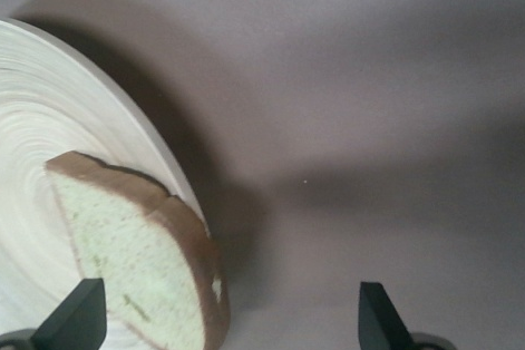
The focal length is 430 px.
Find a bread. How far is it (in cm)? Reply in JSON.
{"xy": [139, 239], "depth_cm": 24.4}
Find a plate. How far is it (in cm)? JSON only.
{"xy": [2, 97], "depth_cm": 29.6}
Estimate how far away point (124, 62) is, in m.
0.267
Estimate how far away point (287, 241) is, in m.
0.262
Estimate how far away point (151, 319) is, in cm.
26.7
